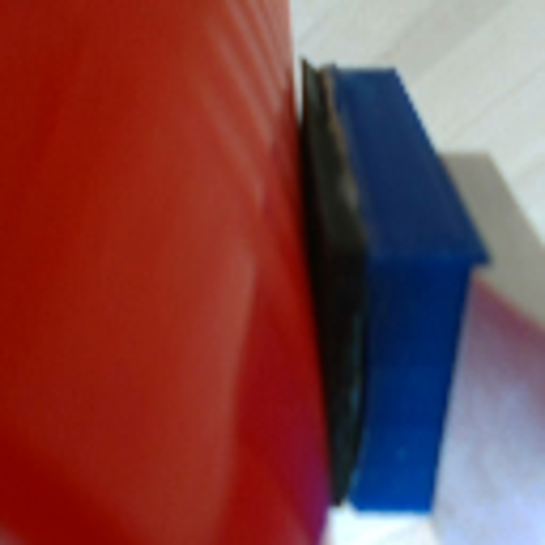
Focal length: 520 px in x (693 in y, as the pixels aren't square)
What distance separates the spot at pixel 440,40 from the camera?
A) 6 centimeters
B) 12 centimeters
C) 22 centimeters
B)
Distance of the spot at pixel 351,31 from the lens?
A) 12 centimeters
B) 3 centimeters
C) 6 centimeters
D) 24 centimeters
A)
Give the depth of the spot at pixel 347,19 relative to the camera.
A) 7 centimeters
B) 11 centimeters
C) 19 centimeters
B)
How far is the spot at pixel 381,27 from me, looking through this camera?
A) 12 centimeters
B) 23 centimeters
A)
Compute the norm of the vector from the spot at pixel 351,31 to the spot at pixel 440,40.
A) 2 centimeters
B) 1 centimeter
A)
